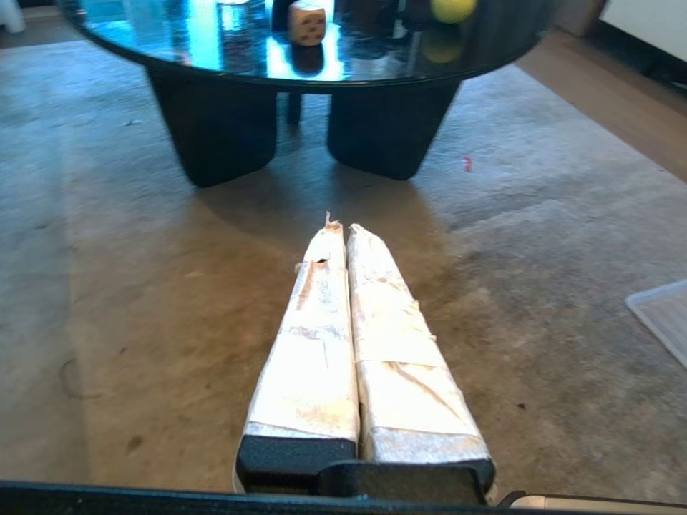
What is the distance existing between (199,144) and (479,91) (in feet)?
3.27

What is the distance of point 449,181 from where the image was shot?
1223 mm

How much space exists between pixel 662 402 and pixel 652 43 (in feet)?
4.52

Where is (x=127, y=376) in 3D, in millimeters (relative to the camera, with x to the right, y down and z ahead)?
(-377, 208, 768)

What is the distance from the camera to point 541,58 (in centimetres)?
180.4

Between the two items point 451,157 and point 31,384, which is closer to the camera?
point 31,384

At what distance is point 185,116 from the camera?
936 mm

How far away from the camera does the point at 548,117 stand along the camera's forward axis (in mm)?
1499

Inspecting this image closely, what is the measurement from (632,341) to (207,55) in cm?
92.4

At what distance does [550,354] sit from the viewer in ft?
2.95

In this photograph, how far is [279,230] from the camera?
1.04 m

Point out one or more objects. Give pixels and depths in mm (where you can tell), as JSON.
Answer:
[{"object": "tennis ball", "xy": [451, 8]}, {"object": "cream die", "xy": [306, 22], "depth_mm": 667}]

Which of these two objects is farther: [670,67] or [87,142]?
[670,67]

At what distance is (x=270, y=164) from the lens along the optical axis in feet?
3.94

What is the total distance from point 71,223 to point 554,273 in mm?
1073

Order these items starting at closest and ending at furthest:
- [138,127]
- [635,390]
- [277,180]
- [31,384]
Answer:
[31,384], [635,390], [277,180], [138,127]

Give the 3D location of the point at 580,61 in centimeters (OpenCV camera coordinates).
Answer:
(87.4, -73.2, 181.5)

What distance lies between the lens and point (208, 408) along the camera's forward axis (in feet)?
2.46
